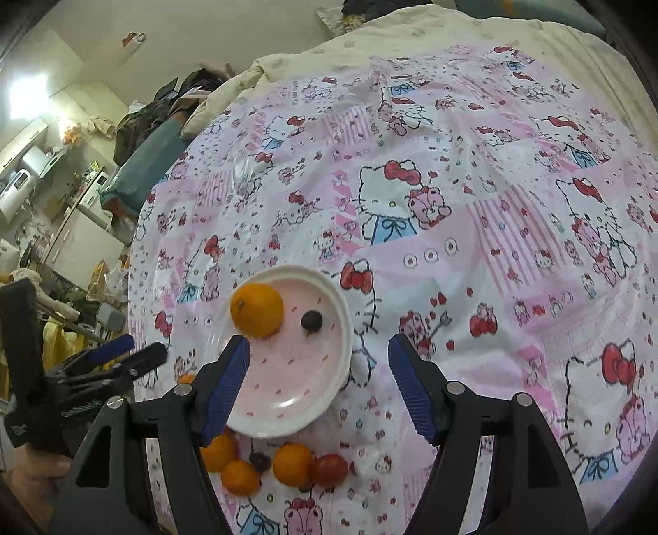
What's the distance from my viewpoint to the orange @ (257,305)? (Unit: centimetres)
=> ~27.0 centimetres.
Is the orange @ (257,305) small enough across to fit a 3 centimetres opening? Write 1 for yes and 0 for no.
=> 0
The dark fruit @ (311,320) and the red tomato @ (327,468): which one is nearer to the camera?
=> The red tomato.
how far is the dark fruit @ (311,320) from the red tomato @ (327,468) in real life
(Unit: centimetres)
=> ~15.3 centimetres.
